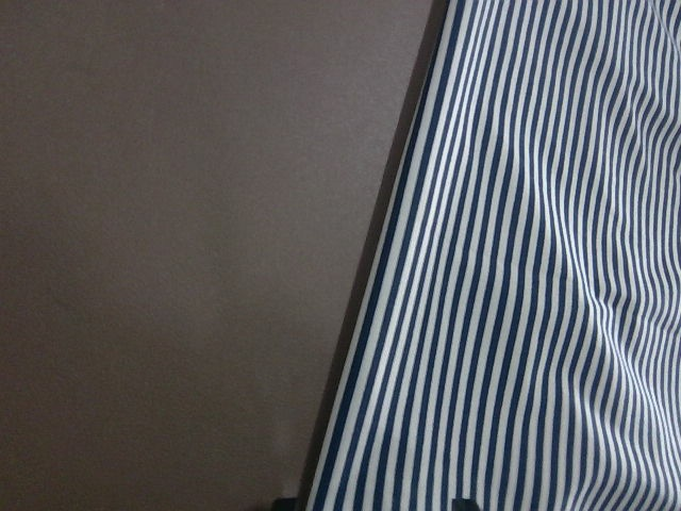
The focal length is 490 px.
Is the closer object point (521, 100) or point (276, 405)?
point (276, 405)

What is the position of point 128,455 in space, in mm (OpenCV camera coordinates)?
(-59, 54, 136)

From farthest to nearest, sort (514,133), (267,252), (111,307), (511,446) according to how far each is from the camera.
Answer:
(514,133) > (511,446) > (267,252) > (111,307)

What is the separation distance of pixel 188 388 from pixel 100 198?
0.06 metres

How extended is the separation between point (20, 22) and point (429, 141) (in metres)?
0.14

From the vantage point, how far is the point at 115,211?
0.463 feet

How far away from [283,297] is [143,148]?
6.2 centimetres

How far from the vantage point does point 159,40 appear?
0.15 metres

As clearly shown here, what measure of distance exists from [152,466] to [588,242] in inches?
7.62

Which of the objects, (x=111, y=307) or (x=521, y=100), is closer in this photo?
(x=111, y=307)

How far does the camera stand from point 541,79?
0.22 m

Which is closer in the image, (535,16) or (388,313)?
(388,313)

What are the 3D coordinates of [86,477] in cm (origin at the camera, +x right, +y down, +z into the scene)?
(-6.8, 5.8, 13.2)

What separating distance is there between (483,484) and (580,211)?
0.409ft

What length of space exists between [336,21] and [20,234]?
4.92 inches

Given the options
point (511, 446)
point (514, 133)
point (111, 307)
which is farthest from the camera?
point (514, 133)

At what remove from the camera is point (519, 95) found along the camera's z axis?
0.21 meters

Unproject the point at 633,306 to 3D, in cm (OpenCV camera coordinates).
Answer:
(13.3, 2.2, 22.4)

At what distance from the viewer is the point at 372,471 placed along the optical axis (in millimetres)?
163

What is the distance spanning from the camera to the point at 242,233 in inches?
6.16

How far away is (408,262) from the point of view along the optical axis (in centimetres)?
17.9

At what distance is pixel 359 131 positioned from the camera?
7.03 inches

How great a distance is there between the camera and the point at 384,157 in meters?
0.18
